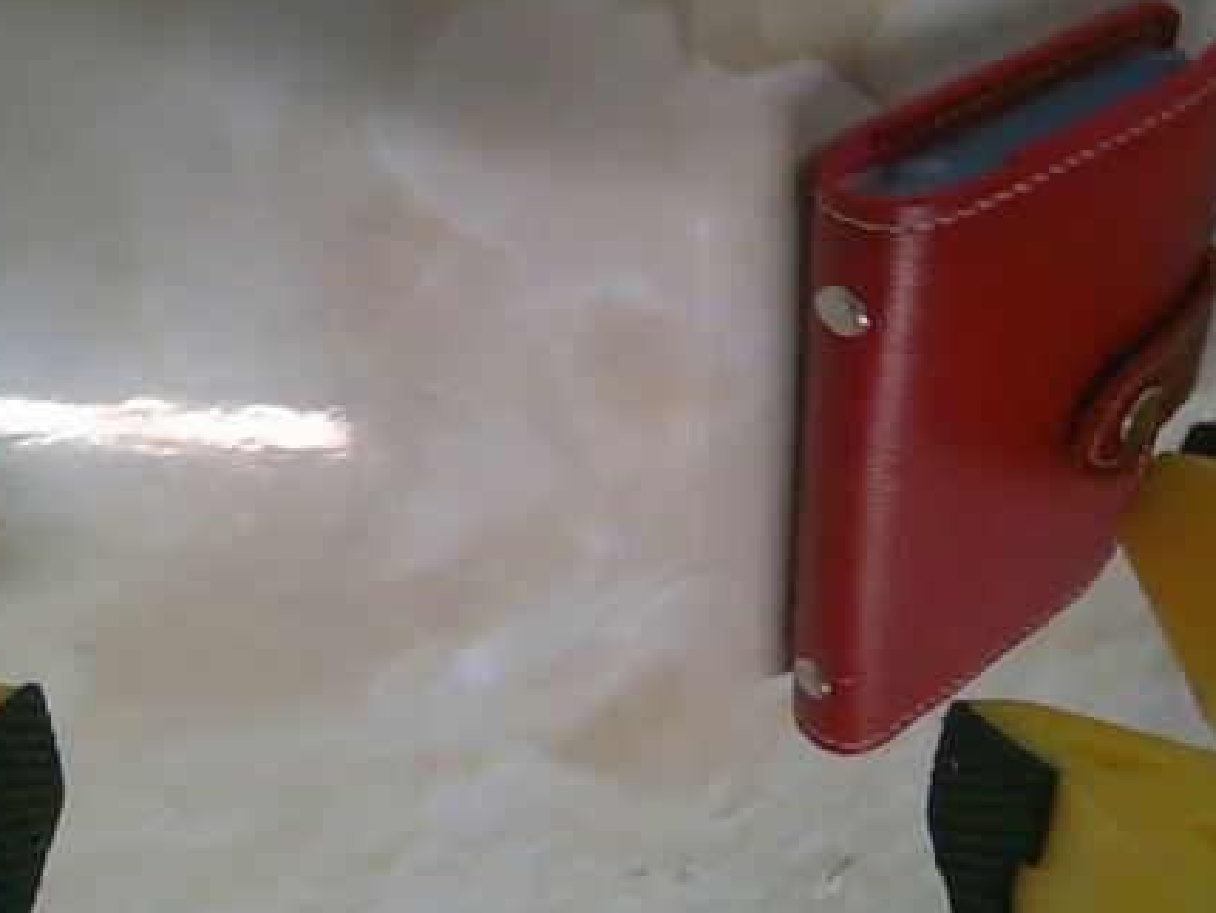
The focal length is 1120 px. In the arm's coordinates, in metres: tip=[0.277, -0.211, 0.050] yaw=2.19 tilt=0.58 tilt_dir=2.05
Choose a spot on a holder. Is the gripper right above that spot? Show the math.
Holder: pixel (1001, 421)
Going straight down, the gripper lands at: (308, 512)
Offset right in the picture ≈ 0.094 m
Offset up in the picture ≈ -0.011 m (measured in the arm's xy plane; from this camera angle, the point appears above the landing spot)
Picture right, in the arm's axes = (cos(yaw), sin(yaw)) = (cos(2.19), sin(2.19)) = (-0.580, 0.814)
Picture up, in the arm's axes = (-sin(yaw), cos(yaw)) = (-0.814, -0.580)
Move = offset right × picture right + offset up × picture up = 0.094 × (-0.580, 0.814) + (-0.011) × (-0.814, -0.580) = (-0.046, 0.083) m
New position = tip + move = (0.277, -0.211) + (-0.046, 0.083) = (0.231, -0.128) m
Length of the move = √((-0.046)² + 0.083²) = 0.095 m
Lined up (within 0.02 m)? 0.095 ≥ 0.02, so no
